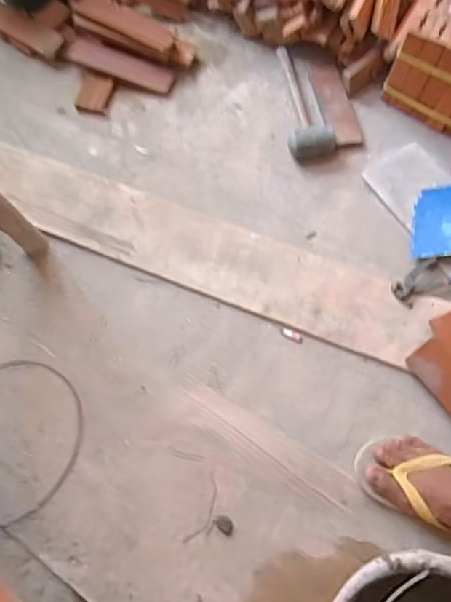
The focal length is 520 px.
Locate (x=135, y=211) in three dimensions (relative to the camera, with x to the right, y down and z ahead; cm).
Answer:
(-17.7, -18.0, 100.9)

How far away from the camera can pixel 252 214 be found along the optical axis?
1010 mm

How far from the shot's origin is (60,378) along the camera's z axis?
3.070ft

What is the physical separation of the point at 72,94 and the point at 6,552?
855 millimetres

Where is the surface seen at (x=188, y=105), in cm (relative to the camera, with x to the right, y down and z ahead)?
(-8.3, -43.2, 108.0)

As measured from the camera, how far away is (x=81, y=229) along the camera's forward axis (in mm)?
992

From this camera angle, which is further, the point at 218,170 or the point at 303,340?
the point at 218,170

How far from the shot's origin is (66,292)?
3.181ft

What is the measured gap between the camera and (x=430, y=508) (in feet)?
2.632

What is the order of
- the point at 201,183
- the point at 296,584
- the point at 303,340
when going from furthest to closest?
1. the point at 201,183
2. the point at 303,340
3. the point at 296,584

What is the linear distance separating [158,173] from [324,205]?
0.349 metres

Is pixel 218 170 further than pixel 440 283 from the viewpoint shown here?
Yes

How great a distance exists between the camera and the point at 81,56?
1094 mm

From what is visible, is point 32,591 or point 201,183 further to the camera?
point 201,183

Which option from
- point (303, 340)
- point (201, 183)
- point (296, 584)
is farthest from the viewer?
point (201, 183)

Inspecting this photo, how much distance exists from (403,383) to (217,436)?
1.061 feet

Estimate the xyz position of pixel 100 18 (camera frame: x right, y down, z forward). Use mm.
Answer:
(-280, -626, 1059)

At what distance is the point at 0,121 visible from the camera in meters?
1.096

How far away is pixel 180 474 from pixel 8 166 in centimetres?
68.2

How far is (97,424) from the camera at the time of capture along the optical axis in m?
0.917

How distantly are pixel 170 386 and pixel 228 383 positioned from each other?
10.0cm

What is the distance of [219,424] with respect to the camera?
89.0 centimetres

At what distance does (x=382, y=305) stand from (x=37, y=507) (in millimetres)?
649
